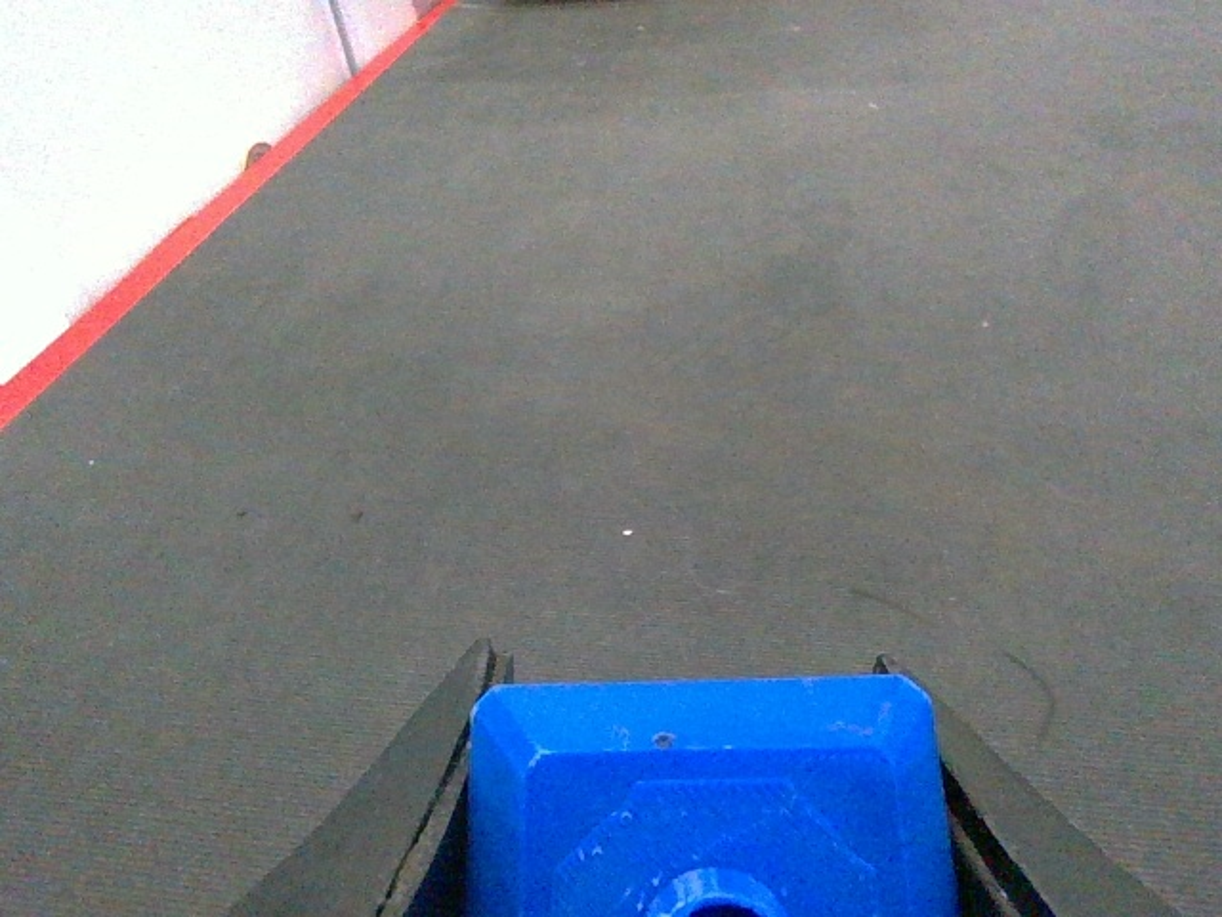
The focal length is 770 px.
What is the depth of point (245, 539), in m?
0.412
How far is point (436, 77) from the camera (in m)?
0.982
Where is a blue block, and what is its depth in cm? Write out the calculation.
Position in the image: (778, 797)
Edge pixels: (470, 796), (942, 796)
Size in pixels = 942 − 470 = 472 px
True size ≈ 4.4 cm
Distance = focal length × true size ÷ size in pixels = 770 × 4.4 ÷ 472 = 7.2 cm
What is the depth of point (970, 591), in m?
0.346
